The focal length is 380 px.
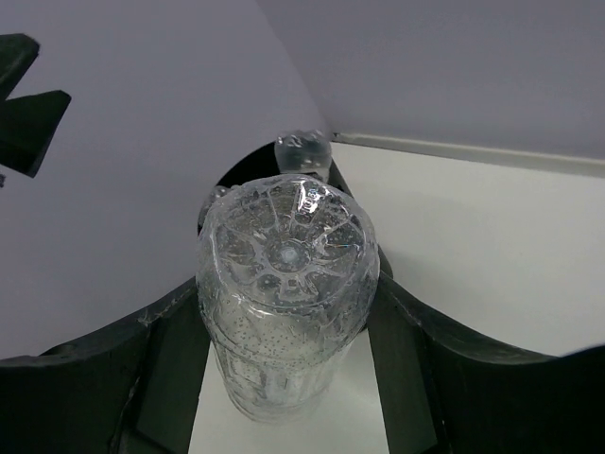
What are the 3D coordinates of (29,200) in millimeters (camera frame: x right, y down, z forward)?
(-431, -47, 579)

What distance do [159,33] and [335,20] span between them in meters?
0.303

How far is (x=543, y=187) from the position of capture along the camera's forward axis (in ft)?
1.844

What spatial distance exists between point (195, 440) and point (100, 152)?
49.2cm

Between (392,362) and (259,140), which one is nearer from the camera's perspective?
(392,362)

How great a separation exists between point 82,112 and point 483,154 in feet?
2.223

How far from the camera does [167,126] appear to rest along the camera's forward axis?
0.684m

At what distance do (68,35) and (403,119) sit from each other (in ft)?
1.919

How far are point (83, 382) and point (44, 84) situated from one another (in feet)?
2.139

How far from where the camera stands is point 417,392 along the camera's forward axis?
8.2cm

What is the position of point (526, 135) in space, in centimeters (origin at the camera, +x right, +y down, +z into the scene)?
(35.4, -15.0, 59.1)

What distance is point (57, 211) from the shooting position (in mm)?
607

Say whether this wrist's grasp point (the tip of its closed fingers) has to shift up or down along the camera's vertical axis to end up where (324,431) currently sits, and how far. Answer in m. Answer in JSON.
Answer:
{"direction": "down", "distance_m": 0.248}

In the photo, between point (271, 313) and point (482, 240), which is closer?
point (271, 313)

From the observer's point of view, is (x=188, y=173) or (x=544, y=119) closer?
(x=544, y=119)

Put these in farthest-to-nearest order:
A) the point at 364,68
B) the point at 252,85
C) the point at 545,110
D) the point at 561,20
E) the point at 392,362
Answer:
the point at 252,85
the point at 364,68
the point at 545,110
the point at 561,20
the point at 392,362

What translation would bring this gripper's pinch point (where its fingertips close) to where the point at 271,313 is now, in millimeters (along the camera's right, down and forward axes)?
(-4, 5, -40)

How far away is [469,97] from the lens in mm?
599

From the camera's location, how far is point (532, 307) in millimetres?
463

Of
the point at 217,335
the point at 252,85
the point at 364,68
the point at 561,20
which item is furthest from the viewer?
the point at 252,85

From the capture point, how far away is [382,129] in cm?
80.4

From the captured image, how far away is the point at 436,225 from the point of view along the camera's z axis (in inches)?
24.10

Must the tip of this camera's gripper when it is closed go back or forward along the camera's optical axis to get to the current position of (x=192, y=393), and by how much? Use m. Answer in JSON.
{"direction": "back", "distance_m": 0.032}

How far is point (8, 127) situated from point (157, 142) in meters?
0.390

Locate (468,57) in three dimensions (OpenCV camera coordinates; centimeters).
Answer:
(24.1, -25.4, 54.5)

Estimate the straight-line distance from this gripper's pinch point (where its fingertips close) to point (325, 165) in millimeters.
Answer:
277

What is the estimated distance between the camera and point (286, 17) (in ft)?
2.338
